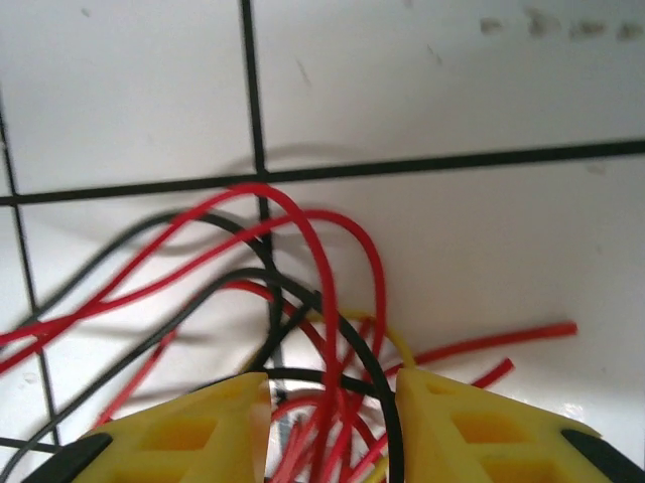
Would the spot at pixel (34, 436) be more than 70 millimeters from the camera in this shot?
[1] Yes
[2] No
1
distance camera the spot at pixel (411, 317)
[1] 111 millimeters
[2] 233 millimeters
1
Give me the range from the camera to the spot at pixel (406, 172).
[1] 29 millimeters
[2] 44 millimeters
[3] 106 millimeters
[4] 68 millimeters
3
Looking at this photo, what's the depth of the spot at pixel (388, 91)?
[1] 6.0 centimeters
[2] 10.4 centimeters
2
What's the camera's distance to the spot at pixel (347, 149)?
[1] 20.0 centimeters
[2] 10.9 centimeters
2
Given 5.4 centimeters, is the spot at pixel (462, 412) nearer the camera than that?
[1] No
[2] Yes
1
